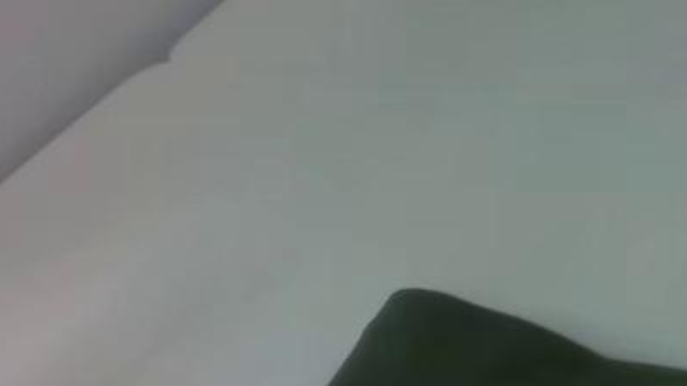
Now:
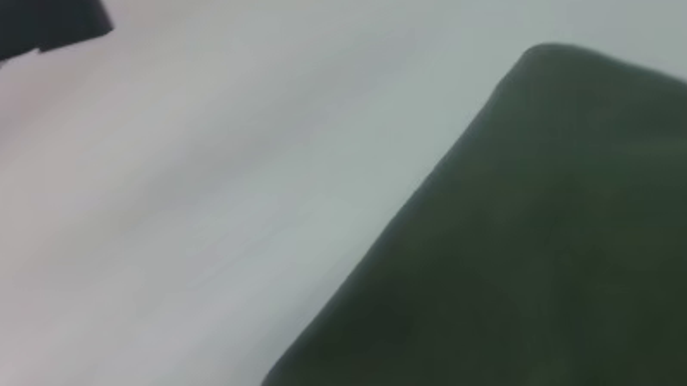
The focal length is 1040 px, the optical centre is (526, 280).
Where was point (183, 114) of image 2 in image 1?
[66, 333]
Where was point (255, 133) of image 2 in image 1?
[140, 355]
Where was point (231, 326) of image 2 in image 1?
out of view
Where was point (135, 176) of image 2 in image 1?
out of view
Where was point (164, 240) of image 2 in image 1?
out of view
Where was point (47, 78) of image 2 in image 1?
out of view
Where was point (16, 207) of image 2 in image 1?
out of view
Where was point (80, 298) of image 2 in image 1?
out of view
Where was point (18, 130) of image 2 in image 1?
out of view
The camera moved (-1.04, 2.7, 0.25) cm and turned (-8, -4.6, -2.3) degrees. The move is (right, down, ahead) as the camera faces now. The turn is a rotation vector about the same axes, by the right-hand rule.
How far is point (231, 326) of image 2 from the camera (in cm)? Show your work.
Same point in image 1: out of view, so can't triangulate
Depth ≈ 37.3 cm
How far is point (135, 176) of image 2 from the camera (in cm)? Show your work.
Same point in image 1: out of view, so can't triangulate
Depth ≈ 48.6 cm
